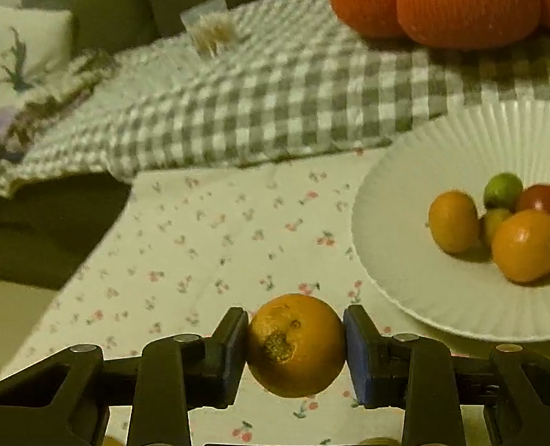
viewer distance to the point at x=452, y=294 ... 0.24 m
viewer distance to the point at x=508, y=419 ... 0.07 m
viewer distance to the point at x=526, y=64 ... 0.35 m
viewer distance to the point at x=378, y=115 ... 0.41 m
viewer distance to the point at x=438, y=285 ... 0.25 m
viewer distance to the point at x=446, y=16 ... 0.34 m
